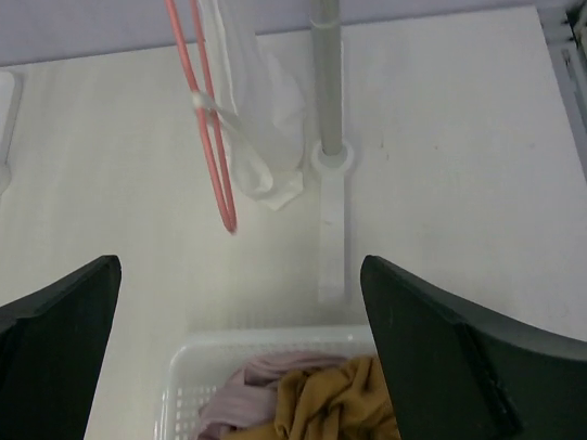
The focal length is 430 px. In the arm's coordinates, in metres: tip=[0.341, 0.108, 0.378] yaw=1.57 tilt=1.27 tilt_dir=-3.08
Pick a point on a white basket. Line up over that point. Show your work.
White basket: at (202, 365)
Where the gripper would land: (300, 337)
Gap right in the picture: about -0.100 m
Gap up in the picture: about -0.022 m
Picture right, in the arm's axes = (cos(yaw), sin(yaw)) = (cos(1.57), sin(1.57)) = (0.001, 1.000)
Picture up, in the arm's axes = (-sin(yaw), cos(yaw)) = (-1.000, 0.001)
Move = gap right * picture right + gap up * picture up = -0.100 * (0.001, 1.000) + (-0.022) * (-1.000, 0.001) = (0.022, -0.100) m
Target = tip + move = (0.341, 0.108) + (0.022, -0.100) = (0.363, 0.008) m
Length of the move = sqrt(0.022^2 + (-0.100)^2) = 0.102 m
Lined up before the move (within 0.02 m)? 0.102 >= 0.02, so no
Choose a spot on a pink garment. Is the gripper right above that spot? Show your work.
Pink garment: at (243, 404)
Where the gripper would land: (300, 337)
Gap right in the picture: about -0.055 m
Gap up in the picture: about -0.057 m
Picture right, in the arm's axes = (cos(yaw), sin(yaw)) = (cos(1.57), sin(1.57)) = (0.001, 1.000)
Picture up, in the arm's axes = (-sin(yaw), cos(yaw)) = (-1.000, 0.001)
Move = gap right * picture right + gap up * picture up = -0.055 * (0.001, 1.000) + (-0.057) * (-1.000, 0.001) = (0.057, -0.055) m
Target = tip + move = (0.341, 0.108) + (0.057, -0.055) = (0.398, 0.053) m
Length of the move = sqrt(0.057^2 + (-0.055)^2) = 0.079 m
Lined up (within 0.02 m)? 0.079 >= 0.02, so no
